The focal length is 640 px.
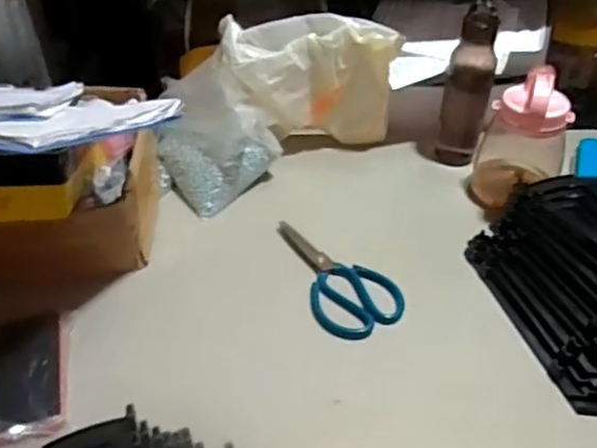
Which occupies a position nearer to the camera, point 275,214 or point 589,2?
point 275,214

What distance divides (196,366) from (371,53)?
51.9cm

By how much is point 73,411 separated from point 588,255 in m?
0.606

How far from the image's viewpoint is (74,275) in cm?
78.2

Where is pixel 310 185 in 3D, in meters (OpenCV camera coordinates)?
(0.018, -0.057, 0.950)

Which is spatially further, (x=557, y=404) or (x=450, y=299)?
(x=450, y=299)

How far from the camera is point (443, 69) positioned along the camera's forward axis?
3.271 ft

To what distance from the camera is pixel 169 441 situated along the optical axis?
0.579 metres

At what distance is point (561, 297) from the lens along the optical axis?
2.512 ft

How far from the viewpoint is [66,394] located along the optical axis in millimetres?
660

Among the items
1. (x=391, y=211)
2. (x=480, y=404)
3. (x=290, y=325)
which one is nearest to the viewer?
(x=480, y=404)

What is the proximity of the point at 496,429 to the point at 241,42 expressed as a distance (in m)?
0.622

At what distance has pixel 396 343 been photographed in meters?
0.746

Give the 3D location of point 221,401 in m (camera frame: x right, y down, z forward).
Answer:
(-0.083, 0.189, 0.684)

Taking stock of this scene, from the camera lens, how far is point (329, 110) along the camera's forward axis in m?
1.006

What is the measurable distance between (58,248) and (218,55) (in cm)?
38.0

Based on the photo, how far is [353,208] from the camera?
89.9 centimetres

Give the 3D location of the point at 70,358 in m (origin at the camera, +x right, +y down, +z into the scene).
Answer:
(-0.250, 0.147, 0.696)

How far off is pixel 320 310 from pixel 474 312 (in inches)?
7.37

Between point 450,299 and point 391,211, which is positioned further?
point 391,211

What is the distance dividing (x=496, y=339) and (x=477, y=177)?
301 millimetres

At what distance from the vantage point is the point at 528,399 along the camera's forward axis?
0.697 metres

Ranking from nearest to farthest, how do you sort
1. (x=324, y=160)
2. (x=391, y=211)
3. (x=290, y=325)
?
(x=290, y=325)
(x=391, y=211)
(x=324, y=160)
